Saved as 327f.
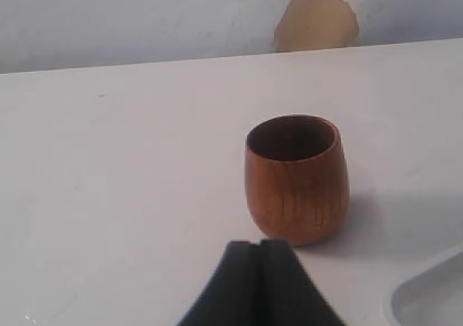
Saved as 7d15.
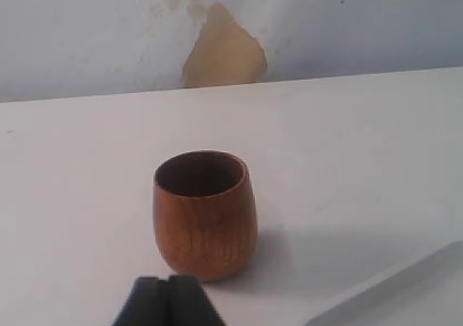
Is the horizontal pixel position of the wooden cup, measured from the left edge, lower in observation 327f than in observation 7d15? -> No.
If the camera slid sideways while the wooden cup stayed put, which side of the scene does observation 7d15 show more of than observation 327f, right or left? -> Right.
